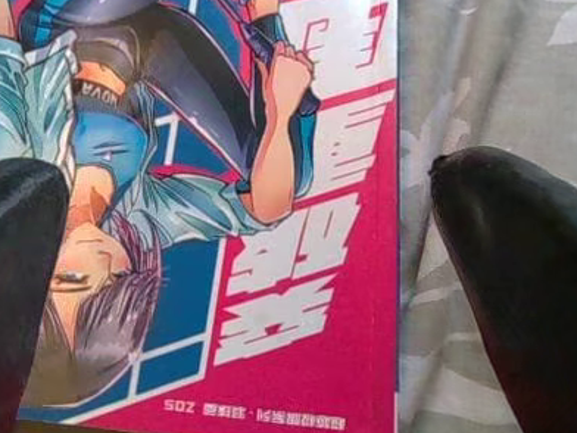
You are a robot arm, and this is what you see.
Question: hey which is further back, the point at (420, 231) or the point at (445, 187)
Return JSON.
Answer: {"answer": "point at (420, 231)"}

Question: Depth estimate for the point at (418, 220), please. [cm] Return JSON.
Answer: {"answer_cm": 16.1}

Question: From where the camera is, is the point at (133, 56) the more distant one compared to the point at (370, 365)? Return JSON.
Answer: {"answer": true}

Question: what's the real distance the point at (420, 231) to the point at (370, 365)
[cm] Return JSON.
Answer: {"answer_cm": 3.8}

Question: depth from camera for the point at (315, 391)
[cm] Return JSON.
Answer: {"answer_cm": 14.4}

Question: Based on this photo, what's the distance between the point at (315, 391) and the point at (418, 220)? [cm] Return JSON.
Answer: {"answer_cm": 5.3}

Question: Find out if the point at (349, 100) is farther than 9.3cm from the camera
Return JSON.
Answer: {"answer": true}

